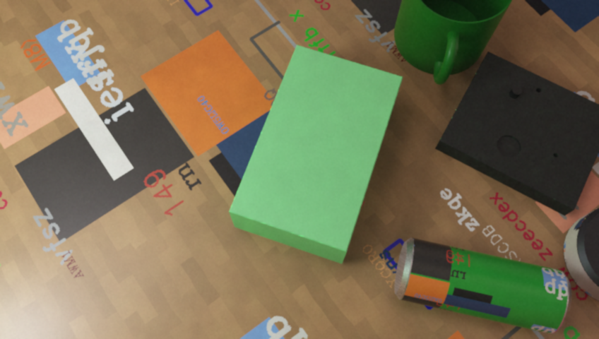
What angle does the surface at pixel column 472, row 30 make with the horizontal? Roughly 90°
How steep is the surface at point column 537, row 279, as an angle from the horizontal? Roughly 21°
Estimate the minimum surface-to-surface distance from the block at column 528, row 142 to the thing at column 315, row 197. Roughly 51 millimeters
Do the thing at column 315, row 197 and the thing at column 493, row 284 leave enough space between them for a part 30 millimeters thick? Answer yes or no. Yes
